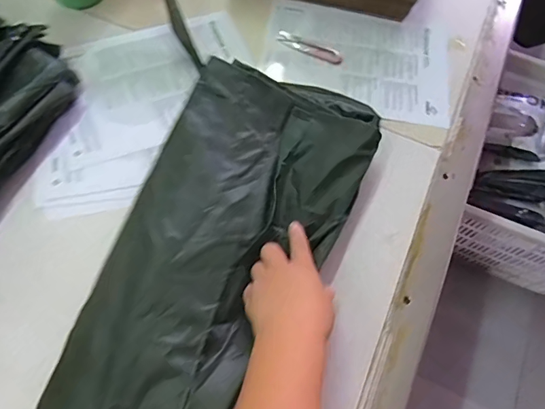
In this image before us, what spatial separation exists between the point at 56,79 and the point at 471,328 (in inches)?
58.24

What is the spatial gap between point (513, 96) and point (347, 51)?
3.197 ft

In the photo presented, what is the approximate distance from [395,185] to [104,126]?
1.315 feet

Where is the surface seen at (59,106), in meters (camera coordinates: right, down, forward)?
(-0.282, -0.130, 0.563)

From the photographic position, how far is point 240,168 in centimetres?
48.9

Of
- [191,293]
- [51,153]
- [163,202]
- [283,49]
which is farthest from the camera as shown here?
[283,49]

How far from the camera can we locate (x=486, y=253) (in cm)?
130.9

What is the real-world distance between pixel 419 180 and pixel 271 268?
0.26 m

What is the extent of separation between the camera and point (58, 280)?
0.50 m

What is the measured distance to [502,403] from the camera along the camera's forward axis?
4.130 ft

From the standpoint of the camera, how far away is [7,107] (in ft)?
1.64

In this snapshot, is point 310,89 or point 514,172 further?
point 514,172

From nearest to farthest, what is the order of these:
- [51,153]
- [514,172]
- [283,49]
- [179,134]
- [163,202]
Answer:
[163,202], [179,134], [51,153], [283,49], [514,172]

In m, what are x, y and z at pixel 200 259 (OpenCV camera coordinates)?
(-0.070, 0.054, 0.413)

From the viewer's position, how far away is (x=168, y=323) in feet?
1.24

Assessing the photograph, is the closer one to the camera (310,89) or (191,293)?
(191,293)

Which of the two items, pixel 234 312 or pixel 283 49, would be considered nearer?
pixel 234 312

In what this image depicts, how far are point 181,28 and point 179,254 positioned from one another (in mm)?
368

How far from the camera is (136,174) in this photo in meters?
0.55

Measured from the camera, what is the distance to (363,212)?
545mm

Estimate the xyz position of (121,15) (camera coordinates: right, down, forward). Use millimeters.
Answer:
(-234, -295, 662)

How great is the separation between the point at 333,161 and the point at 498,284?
4.004 feet

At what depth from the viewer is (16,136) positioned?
51.2cm
